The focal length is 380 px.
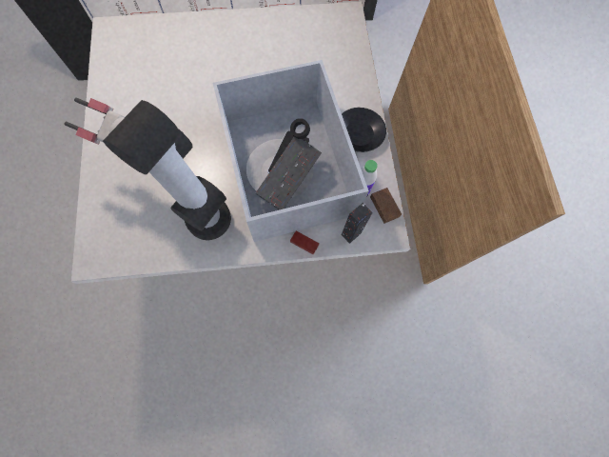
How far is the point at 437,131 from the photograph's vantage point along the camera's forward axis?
1.414 meters

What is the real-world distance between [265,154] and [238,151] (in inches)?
3.31

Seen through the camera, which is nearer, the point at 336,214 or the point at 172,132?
the point at 172,132

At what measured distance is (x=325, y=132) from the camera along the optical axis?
1153mm

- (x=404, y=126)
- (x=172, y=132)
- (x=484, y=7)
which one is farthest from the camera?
(x=404, y=126)

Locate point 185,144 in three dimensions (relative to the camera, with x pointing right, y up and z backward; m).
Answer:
(-0.270, 0.190, -0.861)

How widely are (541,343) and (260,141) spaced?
4.805 feet

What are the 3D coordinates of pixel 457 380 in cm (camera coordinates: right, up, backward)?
(63.5, -63.1, -158.1)

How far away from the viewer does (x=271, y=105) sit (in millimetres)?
1141

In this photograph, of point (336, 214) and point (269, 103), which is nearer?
point (336, 214)

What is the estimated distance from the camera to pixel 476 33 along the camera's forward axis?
1092 mm

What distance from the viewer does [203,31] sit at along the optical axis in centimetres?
126.3

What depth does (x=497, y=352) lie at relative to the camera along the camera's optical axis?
1619mm

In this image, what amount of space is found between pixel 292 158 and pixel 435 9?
82.6 cm

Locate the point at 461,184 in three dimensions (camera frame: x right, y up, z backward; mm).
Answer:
(522, 147, -1261)

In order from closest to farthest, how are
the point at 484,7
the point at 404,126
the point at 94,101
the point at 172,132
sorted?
1. the point at 172,132
2. the point at 94,101
3. the point at 484,7
4. the point at 404,126

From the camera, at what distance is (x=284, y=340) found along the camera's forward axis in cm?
161.3

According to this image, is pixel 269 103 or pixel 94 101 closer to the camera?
pixel 94 101

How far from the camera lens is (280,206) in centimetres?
101.6

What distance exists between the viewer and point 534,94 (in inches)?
80.06

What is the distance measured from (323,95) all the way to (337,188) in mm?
268

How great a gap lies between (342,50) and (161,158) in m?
0.798

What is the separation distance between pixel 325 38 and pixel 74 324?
1512 millimetres
